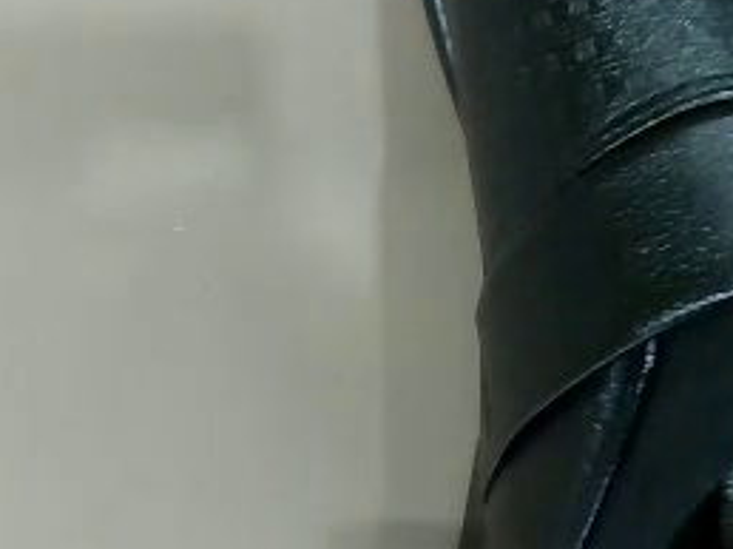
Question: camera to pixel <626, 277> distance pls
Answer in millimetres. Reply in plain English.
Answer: 120mm.

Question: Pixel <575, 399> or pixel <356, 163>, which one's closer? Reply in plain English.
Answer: Pixel <575, 399>.

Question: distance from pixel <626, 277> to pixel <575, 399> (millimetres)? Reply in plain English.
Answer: Somewhere around 17mm.

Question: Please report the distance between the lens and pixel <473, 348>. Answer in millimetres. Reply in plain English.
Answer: It's 205mm away.

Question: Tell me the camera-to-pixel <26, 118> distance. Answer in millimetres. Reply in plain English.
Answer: The depth is 180mm.

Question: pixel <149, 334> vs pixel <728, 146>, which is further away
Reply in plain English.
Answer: Pixel <149, 334> is the more distant one.

